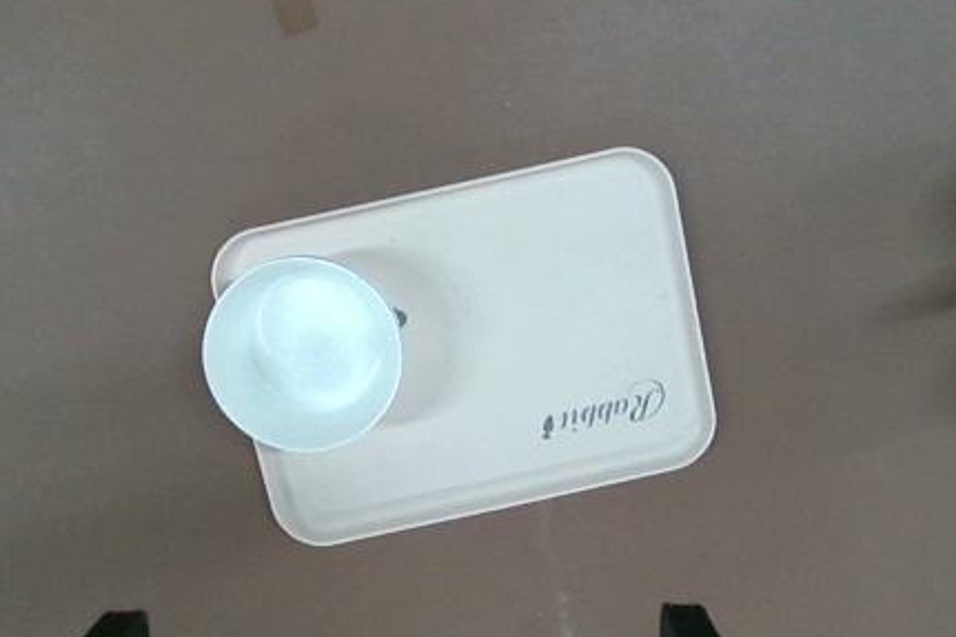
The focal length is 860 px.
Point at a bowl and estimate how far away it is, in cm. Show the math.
Position in the image: (302, 351)
Edges: (202, 355), (402, 355)
Span in pixels = 402 − 202 = 200 px
Physical span ≈ 12.0 cm
Distance = focal length × physical span ÷ span in pixels = 860 × 12.0 ÷ 200 = 51.6 cm
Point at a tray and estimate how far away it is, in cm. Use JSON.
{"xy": [566, 311], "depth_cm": 57.0}
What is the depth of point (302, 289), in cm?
54.7
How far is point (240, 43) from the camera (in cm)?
54.1
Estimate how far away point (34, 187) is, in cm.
55.1
